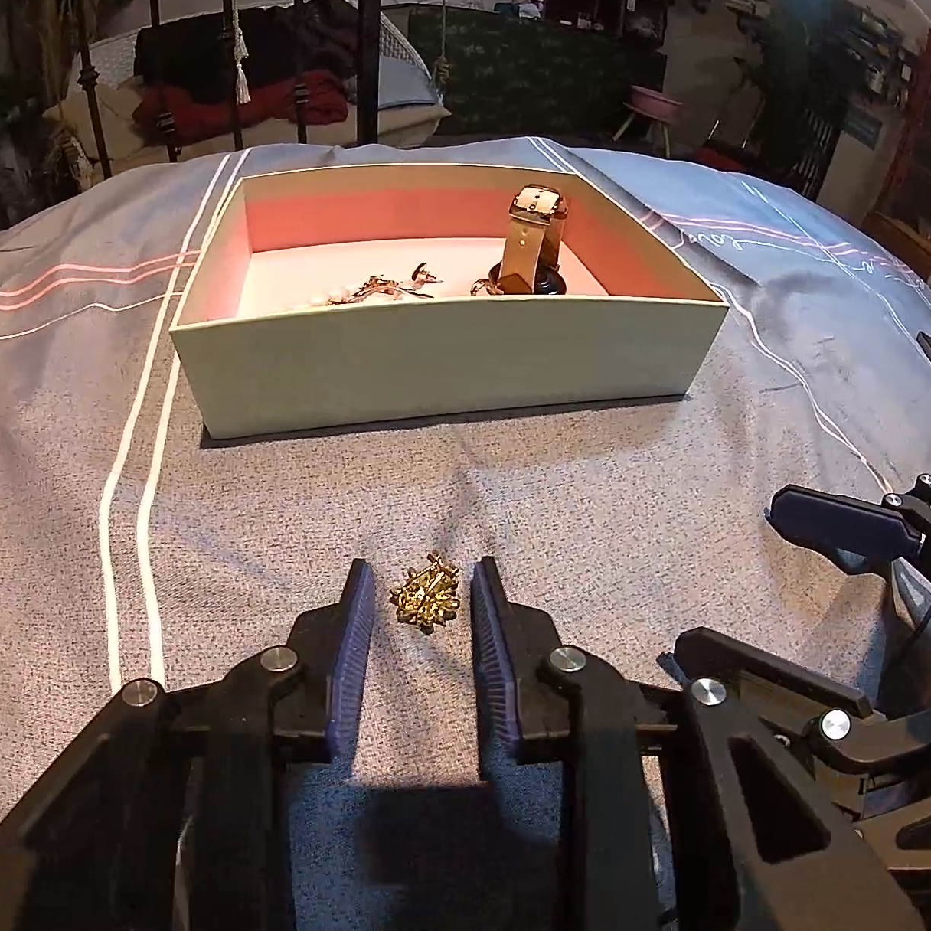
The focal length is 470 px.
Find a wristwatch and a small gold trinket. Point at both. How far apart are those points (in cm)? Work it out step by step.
Wristwatch: pixel (530, 243), depth: about 18.5 cm
Small gold trinket: pixel (425, 599), depth: about 11.9 cm
Gap in the image plane: about 13.6 cm
Depth gap = 18.5 - 11.9 = 6.6 cm
Straight-line distance = sqrt(gap in the image plane^2 + depth gap^2) = sqrt(13.6^2 + 6.6^2) = 15.1 cm
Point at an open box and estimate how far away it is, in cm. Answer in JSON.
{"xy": [442, 373], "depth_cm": 15.0}
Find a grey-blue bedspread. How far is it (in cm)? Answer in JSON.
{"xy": [44, 472], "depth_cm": 12.7}
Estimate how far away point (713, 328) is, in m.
0.155
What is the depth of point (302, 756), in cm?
6.2
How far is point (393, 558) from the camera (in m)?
0.127
